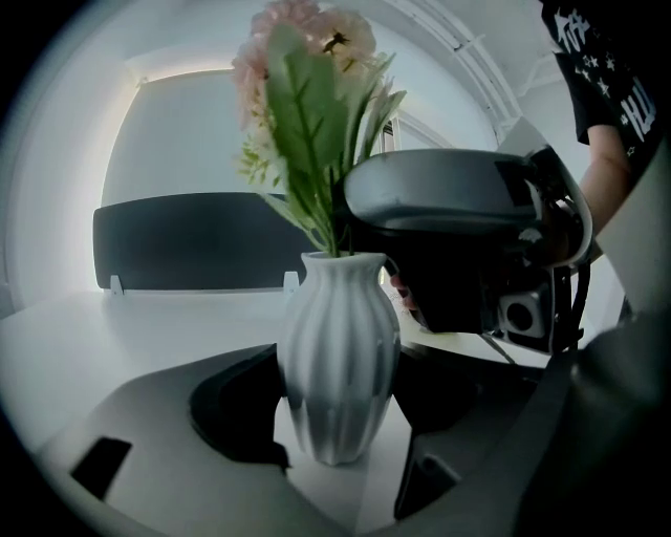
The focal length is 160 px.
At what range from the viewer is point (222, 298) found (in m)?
0.31

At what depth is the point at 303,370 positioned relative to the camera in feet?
0.22

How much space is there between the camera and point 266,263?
37.4 cm

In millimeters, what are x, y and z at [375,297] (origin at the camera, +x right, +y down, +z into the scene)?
(19, 14, 74)

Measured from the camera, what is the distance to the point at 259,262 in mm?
368

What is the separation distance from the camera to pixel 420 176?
0.137 ft

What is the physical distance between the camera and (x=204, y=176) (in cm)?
39.6

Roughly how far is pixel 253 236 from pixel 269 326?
9.22 inches

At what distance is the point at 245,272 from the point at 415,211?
1.312 ft

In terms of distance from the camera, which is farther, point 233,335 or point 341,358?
point 233,335

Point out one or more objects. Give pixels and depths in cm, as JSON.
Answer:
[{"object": "white ribbed vase", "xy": [339, 345], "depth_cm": 6.5}]

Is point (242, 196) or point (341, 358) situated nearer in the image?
point (341, 358)

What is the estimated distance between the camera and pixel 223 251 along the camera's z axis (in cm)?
33.1

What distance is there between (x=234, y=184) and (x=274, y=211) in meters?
0.25

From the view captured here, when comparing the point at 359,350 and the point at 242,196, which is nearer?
the point at 359,350

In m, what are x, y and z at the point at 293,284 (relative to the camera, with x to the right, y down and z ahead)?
(-0.110, 0.043, 0.400)

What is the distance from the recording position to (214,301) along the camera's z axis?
0.29 metres

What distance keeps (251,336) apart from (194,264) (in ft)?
0.91
